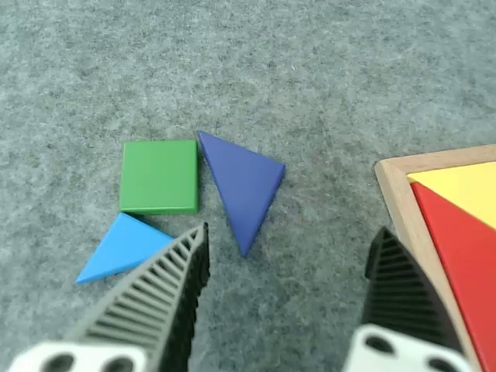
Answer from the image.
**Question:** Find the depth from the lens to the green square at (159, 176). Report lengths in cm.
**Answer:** The camera is 16 cm from the green square at (159, 176).

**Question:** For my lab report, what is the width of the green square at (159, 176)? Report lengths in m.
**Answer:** Something like 0.04 m.

